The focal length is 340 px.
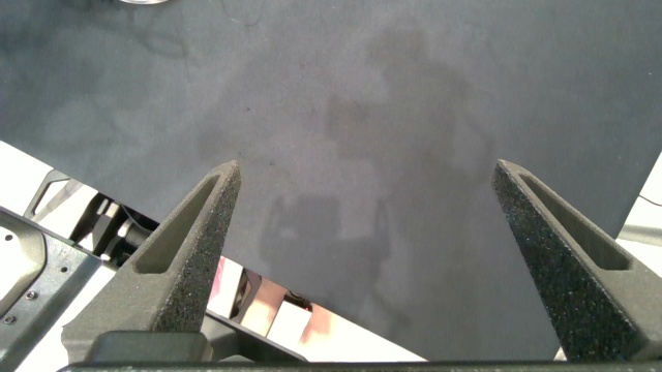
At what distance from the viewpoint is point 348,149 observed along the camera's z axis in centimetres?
34.3

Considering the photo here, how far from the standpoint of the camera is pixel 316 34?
0.34m

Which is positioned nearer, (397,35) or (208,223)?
(208,223)

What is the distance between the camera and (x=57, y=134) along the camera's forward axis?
32.4cm

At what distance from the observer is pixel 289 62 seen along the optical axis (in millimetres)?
338

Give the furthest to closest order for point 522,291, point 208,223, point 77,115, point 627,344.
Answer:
point 522,291 > point 77,115 > point 208,223 > point 627,344

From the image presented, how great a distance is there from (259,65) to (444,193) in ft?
0.76

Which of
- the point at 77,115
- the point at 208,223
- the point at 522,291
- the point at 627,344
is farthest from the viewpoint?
the point at 522,291

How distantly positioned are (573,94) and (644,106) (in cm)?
8.1

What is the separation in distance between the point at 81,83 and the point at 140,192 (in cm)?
12.1

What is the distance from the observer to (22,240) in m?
0.36

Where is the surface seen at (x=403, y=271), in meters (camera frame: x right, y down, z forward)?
(0.071, 0.088, 0.348)

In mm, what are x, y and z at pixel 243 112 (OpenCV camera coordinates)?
(-92, -74, 335)

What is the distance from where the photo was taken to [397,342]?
1.144 feet

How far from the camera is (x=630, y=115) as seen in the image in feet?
1.19

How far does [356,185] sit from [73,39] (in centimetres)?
31.0

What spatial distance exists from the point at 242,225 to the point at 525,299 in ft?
1.01

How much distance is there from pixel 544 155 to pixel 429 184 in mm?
129

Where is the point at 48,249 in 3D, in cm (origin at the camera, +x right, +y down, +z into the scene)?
(-32.2, 7.1, 37.4)

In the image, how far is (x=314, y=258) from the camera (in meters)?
0.34

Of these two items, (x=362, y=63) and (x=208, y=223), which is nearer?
(x=208, y=223)

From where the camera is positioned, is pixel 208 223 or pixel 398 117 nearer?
pixel 208 223

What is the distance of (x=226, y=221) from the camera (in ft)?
0.37
